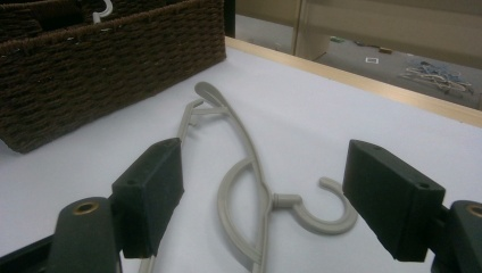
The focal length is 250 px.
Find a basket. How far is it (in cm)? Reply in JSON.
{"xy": [81, 71], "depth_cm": 31.0}
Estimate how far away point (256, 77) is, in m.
0.447
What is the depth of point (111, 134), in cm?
32.7
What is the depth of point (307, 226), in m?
0.225
